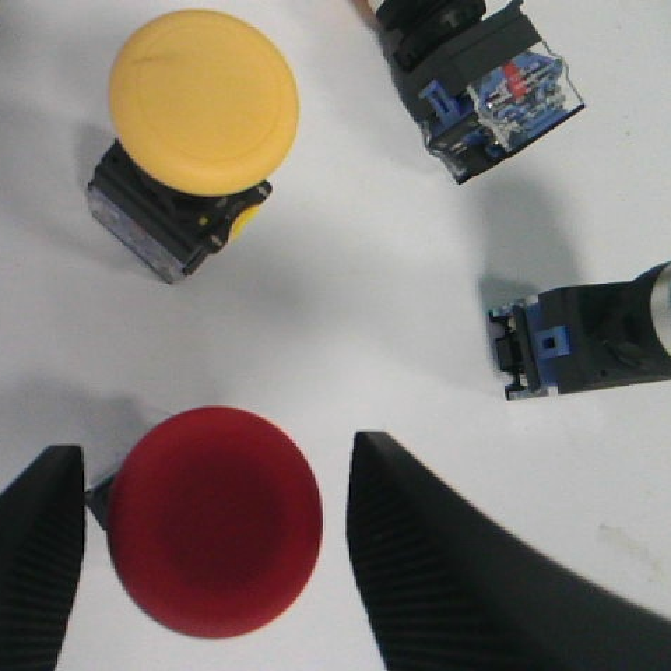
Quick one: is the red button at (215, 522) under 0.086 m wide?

Yes.

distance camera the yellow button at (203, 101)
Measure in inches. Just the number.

5.4

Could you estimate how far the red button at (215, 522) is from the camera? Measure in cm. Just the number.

12.2

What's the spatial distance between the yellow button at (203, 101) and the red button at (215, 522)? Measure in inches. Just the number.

3.2

